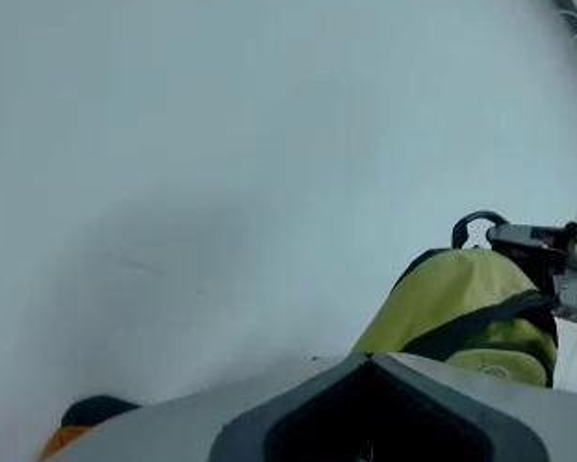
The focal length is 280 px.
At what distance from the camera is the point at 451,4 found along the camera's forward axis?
59.4 centimetres

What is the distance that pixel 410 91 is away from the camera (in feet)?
1.96

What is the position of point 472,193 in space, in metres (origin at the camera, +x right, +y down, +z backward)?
(0.517, -0.106, -0.677)

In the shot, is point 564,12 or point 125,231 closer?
point 125,231

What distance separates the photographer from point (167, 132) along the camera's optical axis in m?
0.48

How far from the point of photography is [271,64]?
1.693 ft

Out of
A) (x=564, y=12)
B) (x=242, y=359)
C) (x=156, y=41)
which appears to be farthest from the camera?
(x=564, y=12)

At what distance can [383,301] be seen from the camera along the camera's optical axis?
25.02 inches

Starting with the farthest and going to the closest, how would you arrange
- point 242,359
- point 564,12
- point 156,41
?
point 564,12, point 242,359, point 156,41

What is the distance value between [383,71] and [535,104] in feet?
2.36

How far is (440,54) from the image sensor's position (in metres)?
0.60

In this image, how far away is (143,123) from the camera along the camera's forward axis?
1.548 ft

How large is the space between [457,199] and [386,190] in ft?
0.79

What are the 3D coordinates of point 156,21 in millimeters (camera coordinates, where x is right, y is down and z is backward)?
(-267, -374, -449)

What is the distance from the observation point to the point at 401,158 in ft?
2.00

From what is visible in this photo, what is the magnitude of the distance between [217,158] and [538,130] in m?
1.10

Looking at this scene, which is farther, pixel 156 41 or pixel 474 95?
pixel 474 95

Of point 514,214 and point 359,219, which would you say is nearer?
point 359,219

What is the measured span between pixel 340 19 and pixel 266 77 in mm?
232

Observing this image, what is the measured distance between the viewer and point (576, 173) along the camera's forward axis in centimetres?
82.9

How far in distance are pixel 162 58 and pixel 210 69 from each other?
90 mm

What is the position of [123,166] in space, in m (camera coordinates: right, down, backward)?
(-0.287, -0.106, -0.472)

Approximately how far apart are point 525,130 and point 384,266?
0.75m
